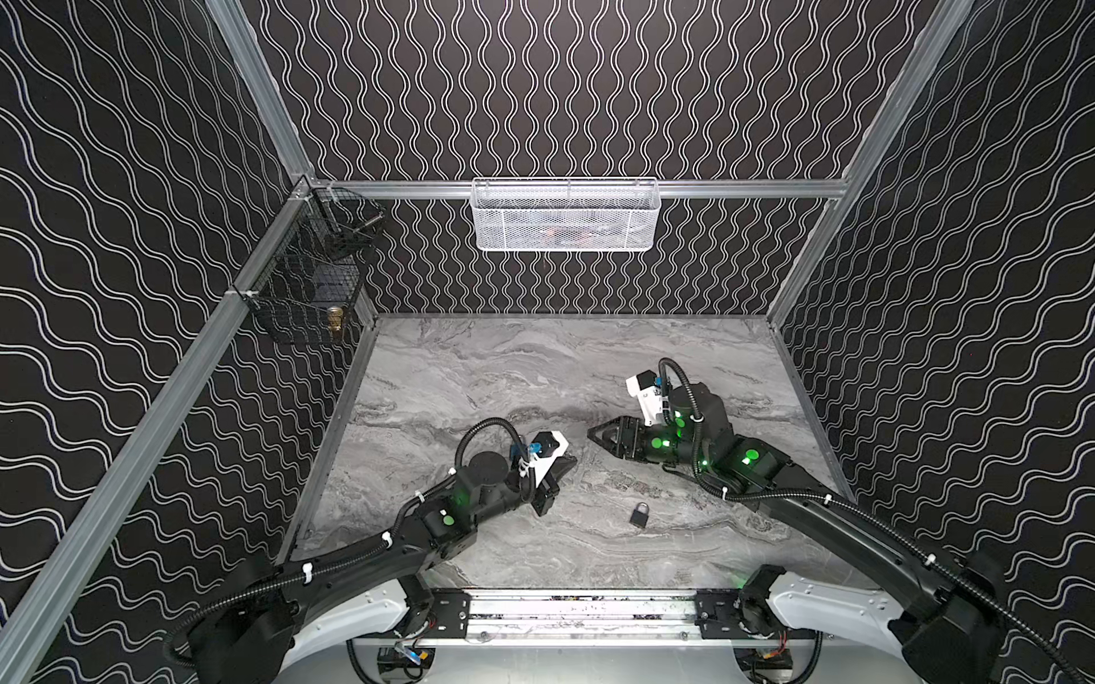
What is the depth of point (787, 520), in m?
0.513
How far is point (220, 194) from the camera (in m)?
0.704
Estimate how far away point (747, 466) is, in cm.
54.1
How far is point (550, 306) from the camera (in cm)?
124.7
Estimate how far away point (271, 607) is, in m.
0.454
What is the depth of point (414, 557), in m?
0.544
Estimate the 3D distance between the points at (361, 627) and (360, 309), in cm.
86.5
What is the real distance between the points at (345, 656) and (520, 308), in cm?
88.1
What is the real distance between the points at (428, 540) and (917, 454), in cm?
84.4
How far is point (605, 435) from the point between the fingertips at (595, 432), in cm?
2.5
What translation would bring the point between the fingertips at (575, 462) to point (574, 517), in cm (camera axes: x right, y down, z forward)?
0.4, 14.0, 11.7
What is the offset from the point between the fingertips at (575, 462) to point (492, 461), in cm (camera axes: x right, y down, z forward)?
-12.7, -3.6, -14.4
